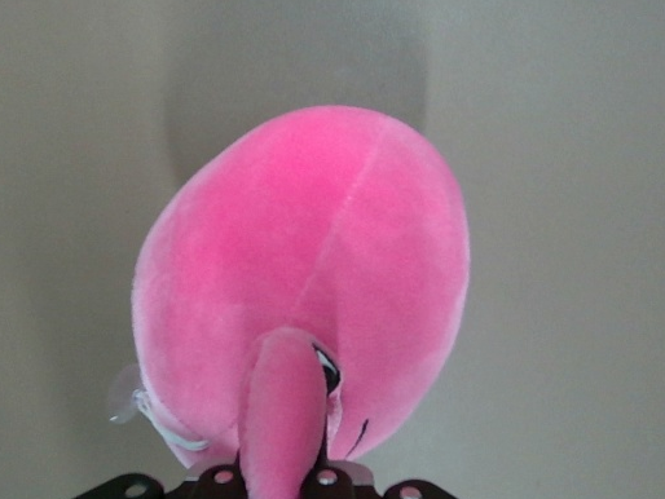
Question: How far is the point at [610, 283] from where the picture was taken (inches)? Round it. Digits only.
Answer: 13

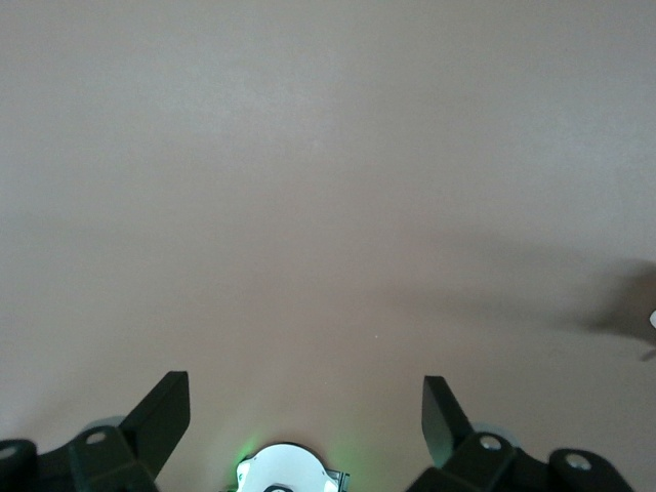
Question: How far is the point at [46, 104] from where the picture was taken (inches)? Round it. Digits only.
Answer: 24

